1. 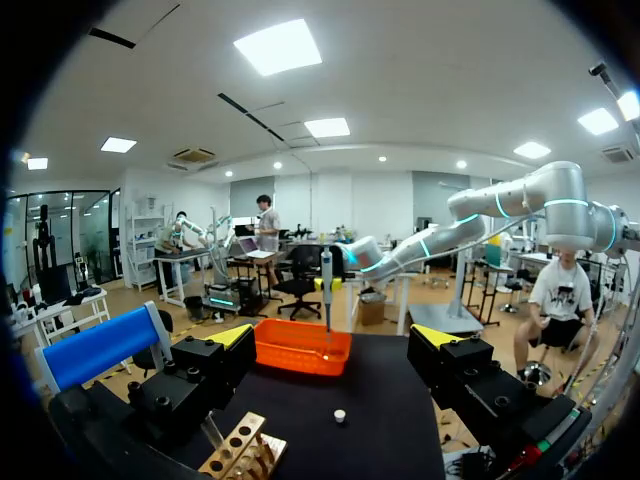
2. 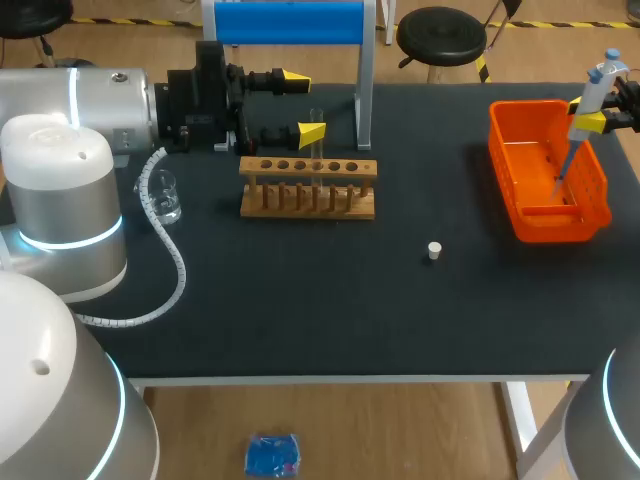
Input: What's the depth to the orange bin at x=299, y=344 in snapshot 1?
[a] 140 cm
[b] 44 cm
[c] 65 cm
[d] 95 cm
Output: [c]
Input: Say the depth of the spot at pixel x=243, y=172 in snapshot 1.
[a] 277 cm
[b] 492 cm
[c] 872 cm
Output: [b]
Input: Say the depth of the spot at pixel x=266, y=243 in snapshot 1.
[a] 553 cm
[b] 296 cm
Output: [b]
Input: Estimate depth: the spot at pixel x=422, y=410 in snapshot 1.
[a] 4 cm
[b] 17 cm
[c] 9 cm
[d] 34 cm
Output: [d]
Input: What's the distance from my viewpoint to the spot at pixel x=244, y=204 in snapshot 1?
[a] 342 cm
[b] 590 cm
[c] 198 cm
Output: [b]
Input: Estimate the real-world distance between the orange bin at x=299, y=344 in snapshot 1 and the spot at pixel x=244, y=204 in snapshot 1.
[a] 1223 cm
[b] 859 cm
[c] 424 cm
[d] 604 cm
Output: [d]
